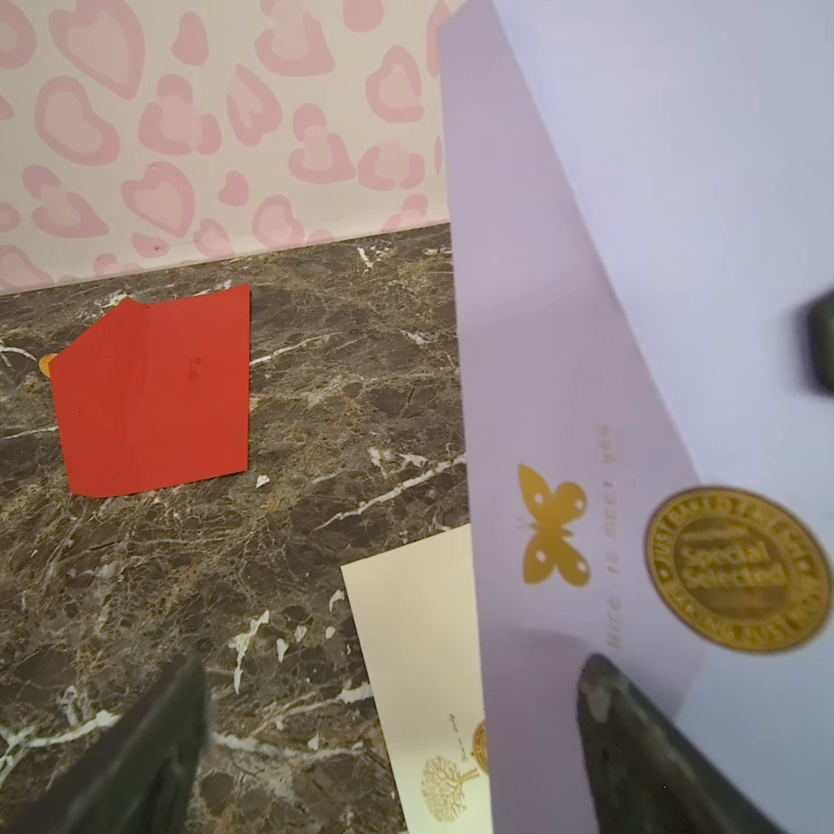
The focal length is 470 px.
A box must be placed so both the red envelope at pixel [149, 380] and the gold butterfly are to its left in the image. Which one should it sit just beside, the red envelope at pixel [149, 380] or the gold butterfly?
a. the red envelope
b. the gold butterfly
b
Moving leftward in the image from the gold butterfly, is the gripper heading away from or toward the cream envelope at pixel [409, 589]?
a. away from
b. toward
b
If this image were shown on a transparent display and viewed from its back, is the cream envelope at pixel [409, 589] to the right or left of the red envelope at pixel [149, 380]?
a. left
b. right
a
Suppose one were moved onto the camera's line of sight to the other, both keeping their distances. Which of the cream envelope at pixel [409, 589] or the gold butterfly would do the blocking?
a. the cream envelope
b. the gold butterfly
b
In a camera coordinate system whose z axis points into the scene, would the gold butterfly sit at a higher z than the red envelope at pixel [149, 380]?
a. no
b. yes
a
